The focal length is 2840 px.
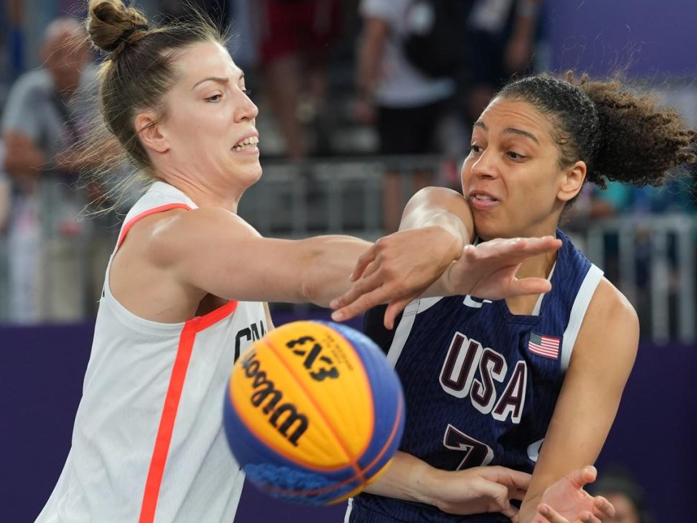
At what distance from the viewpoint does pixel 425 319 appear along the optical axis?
707 centimetres

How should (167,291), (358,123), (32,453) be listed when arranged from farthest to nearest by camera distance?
(358,123) → (32,453) → (167,291)

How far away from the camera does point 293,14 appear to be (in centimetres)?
1690

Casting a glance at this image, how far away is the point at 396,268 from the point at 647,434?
1021 cm

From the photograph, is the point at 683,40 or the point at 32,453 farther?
the point at 683,40

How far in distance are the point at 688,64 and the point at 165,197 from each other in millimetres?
13239

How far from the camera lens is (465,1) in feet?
56.4

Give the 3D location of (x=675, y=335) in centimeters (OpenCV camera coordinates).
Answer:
(179, 40, 1558)

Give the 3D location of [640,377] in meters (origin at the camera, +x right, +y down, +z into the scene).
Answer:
(1.58, 0.63, 15.40)

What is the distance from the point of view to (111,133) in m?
7.36

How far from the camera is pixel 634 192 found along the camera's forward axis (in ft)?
52.5

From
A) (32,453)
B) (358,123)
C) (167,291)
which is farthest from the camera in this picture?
(358,123)

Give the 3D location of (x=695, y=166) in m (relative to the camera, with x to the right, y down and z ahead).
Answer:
(1.48, -0.40, 12.10)

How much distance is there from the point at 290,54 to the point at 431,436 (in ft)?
32.7

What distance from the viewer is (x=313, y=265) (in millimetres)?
5836

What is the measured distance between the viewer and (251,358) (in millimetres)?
5895

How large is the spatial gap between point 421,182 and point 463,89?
1724mm

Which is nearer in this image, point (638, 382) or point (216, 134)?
point (216, 134)

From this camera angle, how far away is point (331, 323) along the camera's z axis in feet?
20.3

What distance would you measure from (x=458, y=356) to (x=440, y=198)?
19.3 inches

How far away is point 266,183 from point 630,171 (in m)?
8.34

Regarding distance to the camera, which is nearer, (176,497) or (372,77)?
(176,497)

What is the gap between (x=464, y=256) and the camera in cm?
557
